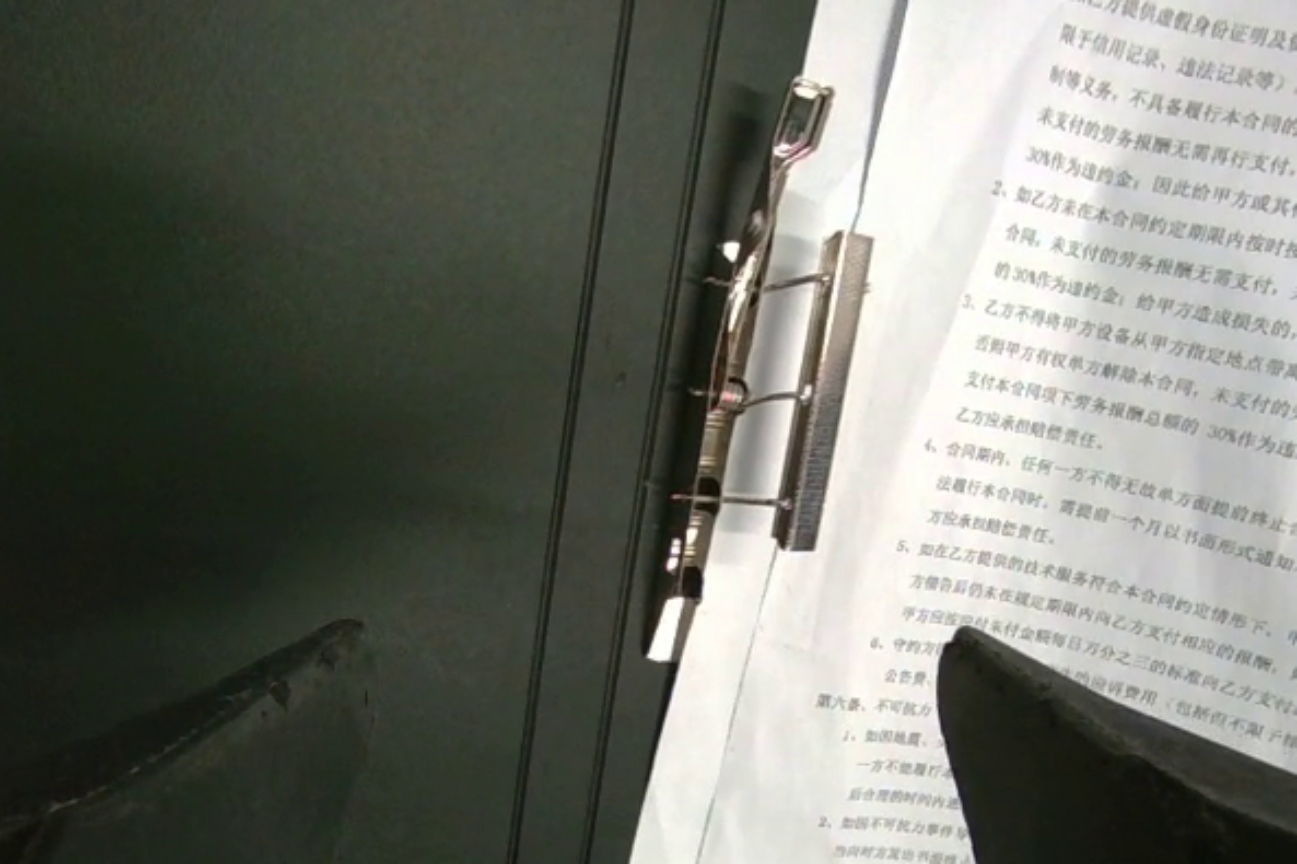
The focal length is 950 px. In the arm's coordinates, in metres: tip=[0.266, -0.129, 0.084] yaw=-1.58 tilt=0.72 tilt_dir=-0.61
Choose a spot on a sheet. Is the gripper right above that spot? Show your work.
Sheet: pixel (1236, 348)
Spot straight below the gripper: (522, 533)
Error right in the picture ≈ 0.162 m
Error up in the picture ≈ 0.037 m
Picture right, in the arm's axes = (cos(yaw), sin(yaw)) = (cos(-1.58), sin(-1.58)) = (-0.009, -1.000)
Picture up, in the arm's axes = (-sin(yaw), cos(yaw)) = (1.000, -0.009)
Move = error right × picture right + error up × picture up = 0.162 × (-0.009, -1.000) + 0.037 × (1.000, -0.009) = (0.036, -0.162) m
New position = tip + move = (0.266, -0.129) + (0.036, -0.162) = (0.302, -0.291) m
Distance to move = √(0.036² + (-0.162)²) = 0.166 m
Lined up (within 0.02 m)? 0.166 ≥ 0.02, so no
